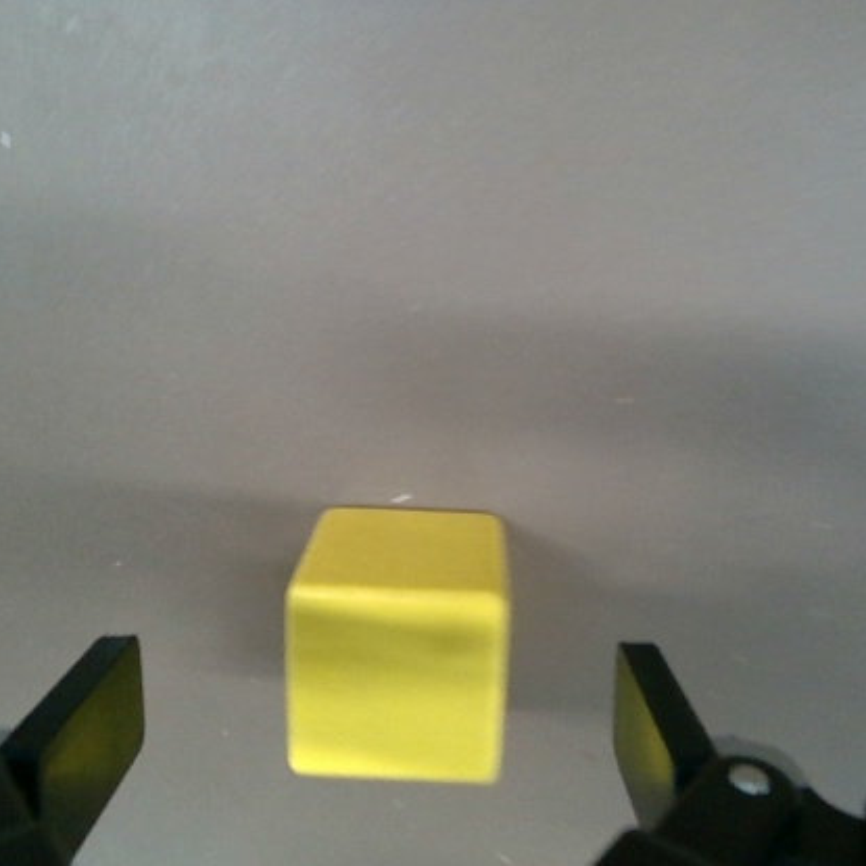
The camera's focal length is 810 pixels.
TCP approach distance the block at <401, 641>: 1.6 cm
